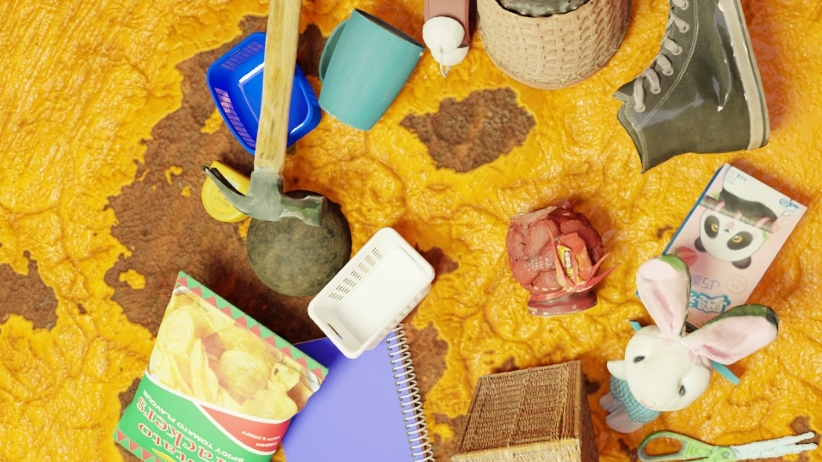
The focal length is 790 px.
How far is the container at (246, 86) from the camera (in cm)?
86.0
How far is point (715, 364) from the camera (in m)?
0.784
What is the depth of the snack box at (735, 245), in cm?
76.7
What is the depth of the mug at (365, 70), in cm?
83.0
